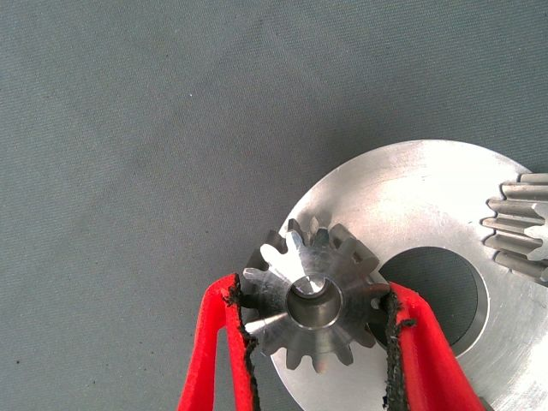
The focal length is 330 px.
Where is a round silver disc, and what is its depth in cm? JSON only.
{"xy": [412, 194], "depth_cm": 13.1}
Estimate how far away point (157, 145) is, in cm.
14.1
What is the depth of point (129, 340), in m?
0.149
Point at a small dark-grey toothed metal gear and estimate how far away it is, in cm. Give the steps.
Pixel: (317, 290)
Edges: (242, 288), (378, 303)
Size in pixels = sqrt((378 - 242)^2 + (303 - 288)^2) = 137 px
Physical size ≈ 3.8 cm
Distance = focal length * physical size / size in pixels = 330 * 3.8 / 137 = 9.2 cm
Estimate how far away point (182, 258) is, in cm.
14.5
